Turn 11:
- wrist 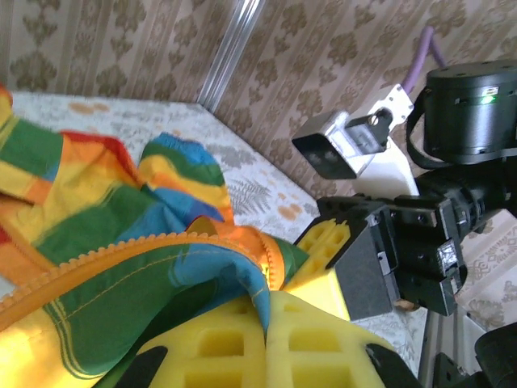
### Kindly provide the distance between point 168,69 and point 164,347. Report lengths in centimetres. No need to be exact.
76cm

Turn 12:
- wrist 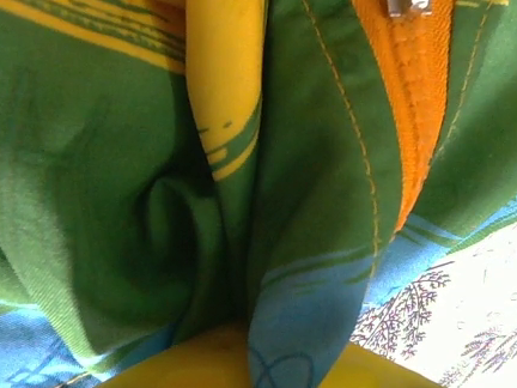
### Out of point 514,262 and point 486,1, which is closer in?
Point 486,1

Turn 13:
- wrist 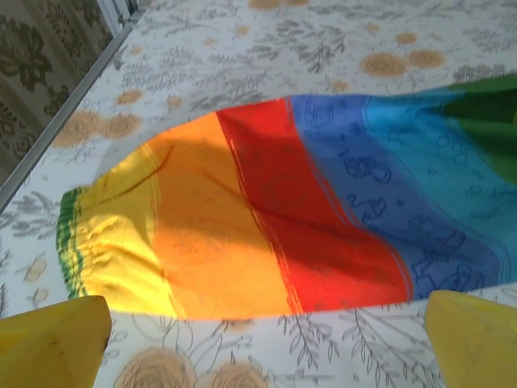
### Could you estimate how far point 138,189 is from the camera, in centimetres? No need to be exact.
20cm

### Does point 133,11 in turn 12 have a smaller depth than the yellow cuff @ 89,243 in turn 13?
Yes

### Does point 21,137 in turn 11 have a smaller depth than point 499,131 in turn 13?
No

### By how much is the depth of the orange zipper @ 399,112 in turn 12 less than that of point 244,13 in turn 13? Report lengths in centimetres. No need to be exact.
30cm

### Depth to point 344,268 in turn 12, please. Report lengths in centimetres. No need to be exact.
6cm

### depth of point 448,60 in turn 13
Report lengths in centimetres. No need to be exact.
29cm

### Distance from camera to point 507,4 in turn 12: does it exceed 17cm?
No

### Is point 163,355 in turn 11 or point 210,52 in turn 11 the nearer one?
Point 163,355 in turn 11

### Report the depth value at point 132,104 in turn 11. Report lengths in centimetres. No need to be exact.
65cm

